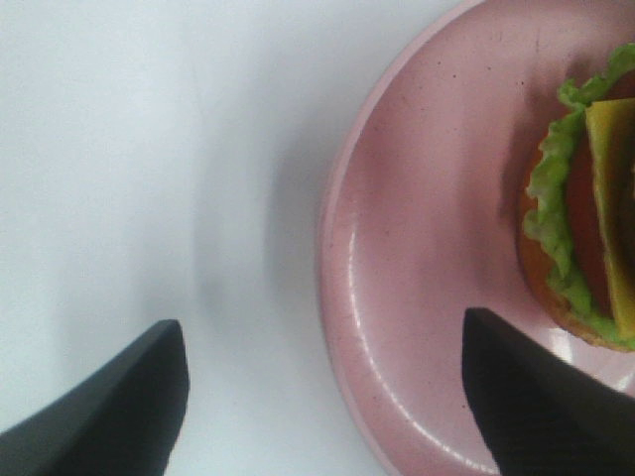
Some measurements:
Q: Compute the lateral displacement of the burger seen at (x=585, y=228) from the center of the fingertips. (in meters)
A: Right 0.090 m.
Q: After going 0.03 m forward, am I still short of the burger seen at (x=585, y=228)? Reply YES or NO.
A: YES.
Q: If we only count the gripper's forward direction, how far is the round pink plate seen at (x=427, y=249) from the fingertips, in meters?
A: 0.075 m.
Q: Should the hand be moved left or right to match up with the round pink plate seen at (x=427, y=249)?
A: Right.
